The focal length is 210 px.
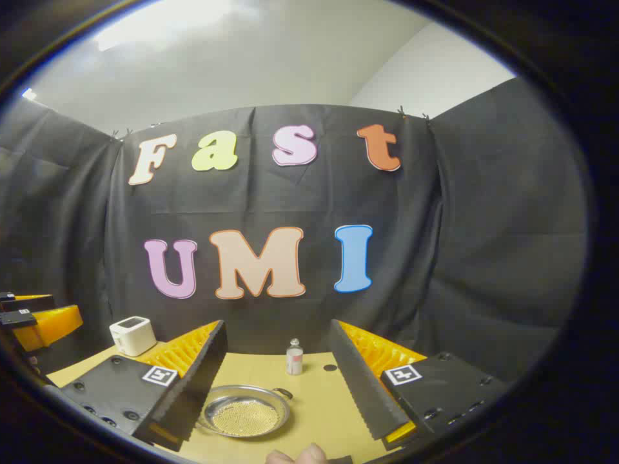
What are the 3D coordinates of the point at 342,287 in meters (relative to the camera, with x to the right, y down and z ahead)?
(0.140, 0.256, 0.823)

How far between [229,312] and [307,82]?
2.44 metres

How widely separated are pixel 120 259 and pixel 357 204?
3.870ft

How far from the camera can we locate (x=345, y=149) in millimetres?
869

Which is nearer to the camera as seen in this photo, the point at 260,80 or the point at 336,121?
the point at 336,121

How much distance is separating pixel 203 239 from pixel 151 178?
1.553 feet

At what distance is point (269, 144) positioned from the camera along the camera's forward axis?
2.790 ft

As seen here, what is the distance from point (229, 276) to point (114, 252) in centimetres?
67.1

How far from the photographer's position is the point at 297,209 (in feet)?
2.73

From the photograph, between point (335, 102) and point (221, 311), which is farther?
point (335, 102)

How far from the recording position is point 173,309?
720mm

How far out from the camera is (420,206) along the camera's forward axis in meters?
0.84

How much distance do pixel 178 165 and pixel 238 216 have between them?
0.43 metres

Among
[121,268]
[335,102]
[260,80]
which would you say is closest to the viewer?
[121,268]

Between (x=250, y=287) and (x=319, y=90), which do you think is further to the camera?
(x=319, y=90)

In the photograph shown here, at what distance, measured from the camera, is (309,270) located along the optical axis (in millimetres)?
814

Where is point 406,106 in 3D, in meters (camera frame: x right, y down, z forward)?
(0.621, -0.848, 0.924)

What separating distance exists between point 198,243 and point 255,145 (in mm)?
561

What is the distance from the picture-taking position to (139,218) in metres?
0.73

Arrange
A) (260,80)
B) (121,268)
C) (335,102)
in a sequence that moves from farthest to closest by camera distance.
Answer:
(335,102) → (260,80) → (121,268)

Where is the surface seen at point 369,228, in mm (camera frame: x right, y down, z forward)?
(253, -18, 849)

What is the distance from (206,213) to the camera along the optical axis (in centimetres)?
78.8

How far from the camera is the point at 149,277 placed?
71.2 cm
